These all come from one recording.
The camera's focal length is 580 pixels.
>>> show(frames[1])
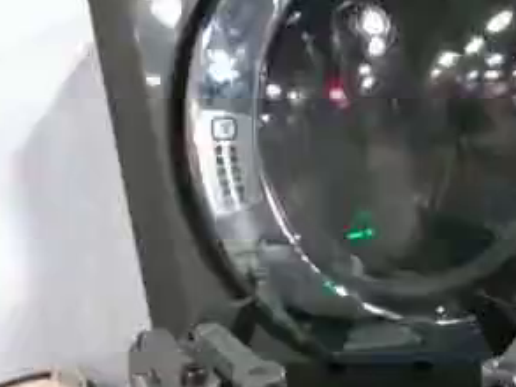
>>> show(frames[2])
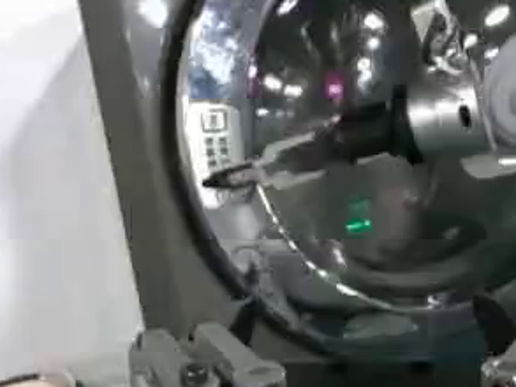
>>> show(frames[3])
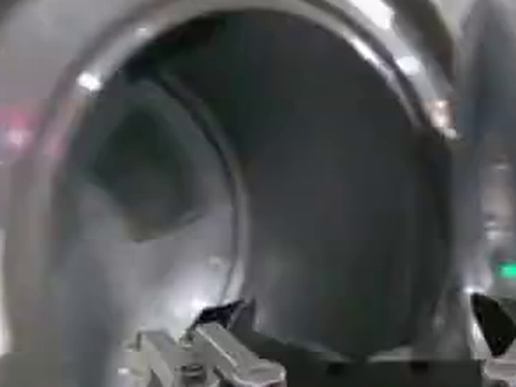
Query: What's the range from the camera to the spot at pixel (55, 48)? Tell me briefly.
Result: Looks like 40.0 cm.
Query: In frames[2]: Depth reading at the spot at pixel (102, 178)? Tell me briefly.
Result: Maybe 133.0 cm.
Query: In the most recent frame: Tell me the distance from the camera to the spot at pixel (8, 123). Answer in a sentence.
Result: I'd say 38.8 cm.
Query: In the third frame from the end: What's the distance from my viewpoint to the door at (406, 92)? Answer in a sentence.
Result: It's 65.8 cm away.
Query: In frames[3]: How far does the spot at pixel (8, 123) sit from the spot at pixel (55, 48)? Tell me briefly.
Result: Close to 5.8 cm.
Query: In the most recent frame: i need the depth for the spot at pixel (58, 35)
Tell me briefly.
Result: Around 40.1 cm.
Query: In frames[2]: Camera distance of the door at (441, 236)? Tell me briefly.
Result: Estimated at 63.9 cm.
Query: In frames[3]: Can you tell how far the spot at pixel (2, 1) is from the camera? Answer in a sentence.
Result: It's roughly 37.4 cm from the lens.
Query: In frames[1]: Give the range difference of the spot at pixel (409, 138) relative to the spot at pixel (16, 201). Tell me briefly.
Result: Roughly -63.8 cm.
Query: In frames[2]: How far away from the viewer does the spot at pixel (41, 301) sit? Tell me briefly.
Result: Around 130.6 cm.
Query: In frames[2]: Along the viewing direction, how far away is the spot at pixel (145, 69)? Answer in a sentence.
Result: Its depth is about 59.9 cm.
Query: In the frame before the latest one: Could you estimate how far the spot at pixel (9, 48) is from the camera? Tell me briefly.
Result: 127.7 cm.
